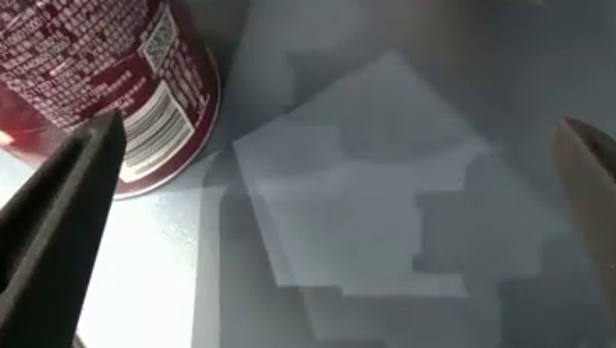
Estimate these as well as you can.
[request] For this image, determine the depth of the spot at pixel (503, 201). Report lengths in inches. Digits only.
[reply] 6.4
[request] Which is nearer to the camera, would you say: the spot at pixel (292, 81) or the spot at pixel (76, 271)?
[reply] spot at pixel (76, 271)
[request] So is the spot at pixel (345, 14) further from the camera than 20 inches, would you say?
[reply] No.
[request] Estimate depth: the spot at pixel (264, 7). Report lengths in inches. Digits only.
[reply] 7.5
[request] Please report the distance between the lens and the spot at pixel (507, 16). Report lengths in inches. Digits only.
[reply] 7.2
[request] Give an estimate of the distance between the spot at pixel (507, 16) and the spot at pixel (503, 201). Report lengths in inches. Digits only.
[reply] 2.5
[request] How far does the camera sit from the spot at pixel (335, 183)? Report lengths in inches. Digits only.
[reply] 6.6
